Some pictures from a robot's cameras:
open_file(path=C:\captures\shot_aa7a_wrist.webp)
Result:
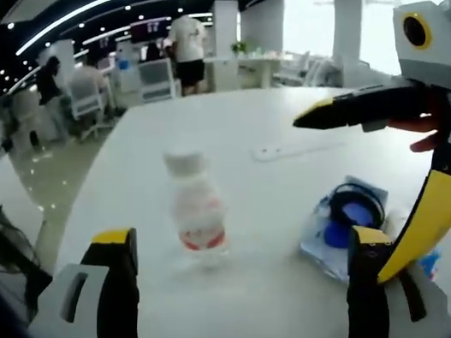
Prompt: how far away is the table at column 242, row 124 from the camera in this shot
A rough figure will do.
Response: Roughly 55 centimeters.

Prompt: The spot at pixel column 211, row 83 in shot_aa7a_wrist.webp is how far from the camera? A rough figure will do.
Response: Roughly 278 centimeters.

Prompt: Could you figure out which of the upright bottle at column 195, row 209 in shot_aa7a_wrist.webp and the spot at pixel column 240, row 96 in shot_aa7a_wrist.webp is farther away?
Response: The spot at pixel column 240, row 96 in shot_aa7a_wrist.webp.

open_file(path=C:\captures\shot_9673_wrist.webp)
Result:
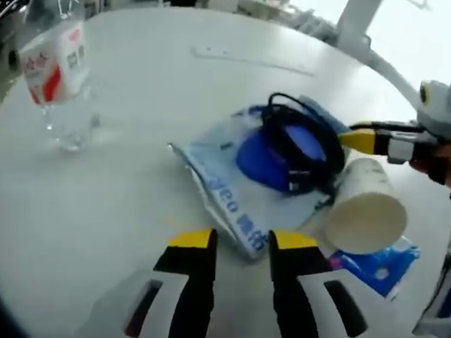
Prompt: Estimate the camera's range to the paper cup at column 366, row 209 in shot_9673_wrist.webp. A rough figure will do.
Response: Roughly 10 centimeters.

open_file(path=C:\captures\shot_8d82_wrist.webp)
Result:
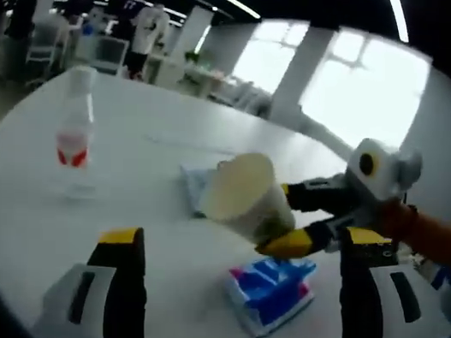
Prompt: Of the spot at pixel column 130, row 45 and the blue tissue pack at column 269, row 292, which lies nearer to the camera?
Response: The blue tissue pack at column 269, row 292.

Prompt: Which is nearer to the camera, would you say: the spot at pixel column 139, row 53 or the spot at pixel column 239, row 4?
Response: The spot at pixel column 139, row 53.

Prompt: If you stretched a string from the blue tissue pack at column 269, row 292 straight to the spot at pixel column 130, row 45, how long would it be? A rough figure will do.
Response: Roughly 267 centimeters.

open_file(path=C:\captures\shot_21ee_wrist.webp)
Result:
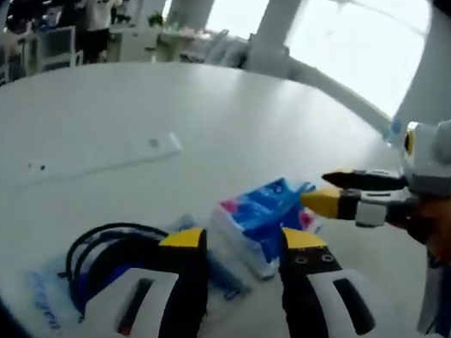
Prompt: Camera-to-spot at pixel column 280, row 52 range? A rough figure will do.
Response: Roughly 118 centimeters.

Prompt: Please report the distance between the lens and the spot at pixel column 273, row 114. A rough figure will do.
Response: Roughly 53 centimeters.

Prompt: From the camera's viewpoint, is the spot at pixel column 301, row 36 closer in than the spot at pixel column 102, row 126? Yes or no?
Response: No.

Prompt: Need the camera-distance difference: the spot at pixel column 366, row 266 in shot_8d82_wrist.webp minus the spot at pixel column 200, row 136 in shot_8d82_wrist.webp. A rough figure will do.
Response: Roughly -51 centimeters.

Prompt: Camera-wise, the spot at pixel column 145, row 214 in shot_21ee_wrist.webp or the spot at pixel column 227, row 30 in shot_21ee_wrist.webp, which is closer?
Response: The spot at pixel column 145, row 214 in shot_21ee_wrist.webp.

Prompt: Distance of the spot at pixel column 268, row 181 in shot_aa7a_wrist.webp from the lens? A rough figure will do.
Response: Roughly 34 centimeters.

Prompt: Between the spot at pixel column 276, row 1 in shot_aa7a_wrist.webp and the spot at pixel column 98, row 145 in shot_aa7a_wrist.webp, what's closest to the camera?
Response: The spot at pixel column 98, row 145 in shot_aa7a_wrist.webp.

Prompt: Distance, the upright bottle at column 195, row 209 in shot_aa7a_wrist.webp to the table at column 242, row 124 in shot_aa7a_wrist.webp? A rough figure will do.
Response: Roughly 44 centimeters.

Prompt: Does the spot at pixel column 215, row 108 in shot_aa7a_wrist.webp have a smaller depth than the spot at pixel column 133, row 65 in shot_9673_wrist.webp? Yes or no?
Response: No.

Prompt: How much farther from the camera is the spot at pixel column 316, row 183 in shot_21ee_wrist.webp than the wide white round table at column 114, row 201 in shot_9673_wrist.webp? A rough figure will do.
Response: 21 centimeters.

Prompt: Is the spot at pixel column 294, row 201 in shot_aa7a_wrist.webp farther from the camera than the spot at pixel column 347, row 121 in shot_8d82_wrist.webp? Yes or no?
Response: No.

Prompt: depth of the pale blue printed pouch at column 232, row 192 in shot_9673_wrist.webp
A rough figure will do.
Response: Roughly 14 centimeters.

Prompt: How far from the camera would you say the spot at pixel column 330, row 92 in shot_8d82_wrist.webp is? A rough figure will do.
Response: Roughly 225 centimeters.

